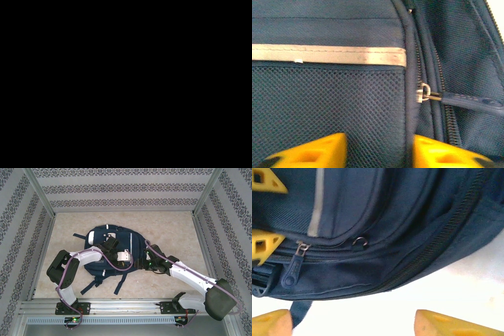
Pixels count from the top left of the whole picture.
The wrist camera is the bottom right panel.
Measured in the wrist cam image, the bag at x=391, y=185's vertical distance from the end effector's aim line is 0.053 metres up.
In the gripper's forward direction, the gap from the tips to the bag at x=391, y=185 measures 0.061 metres.
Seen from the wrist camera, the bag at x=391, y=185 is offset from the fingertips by 0.025 metres to the right.
